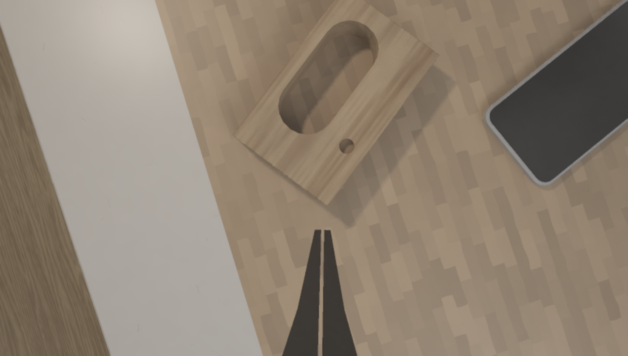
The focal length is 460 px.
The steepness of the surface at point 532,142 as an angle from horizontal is 0°.
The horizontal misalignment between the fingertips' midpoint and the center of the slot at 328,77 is 98 mm.
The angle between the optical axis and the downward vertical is 3°.
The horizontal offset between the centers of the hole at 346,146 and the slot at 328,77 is 49 mm.
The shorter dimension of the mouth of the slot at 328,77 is 39 mm.
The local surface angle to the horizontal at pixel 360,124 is 0°.
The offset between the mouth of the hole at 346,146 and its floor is 7 mm.
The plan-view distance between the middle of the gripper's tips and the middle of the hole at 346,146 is 55 mm.
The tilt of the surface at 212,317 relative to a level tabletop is 0°.
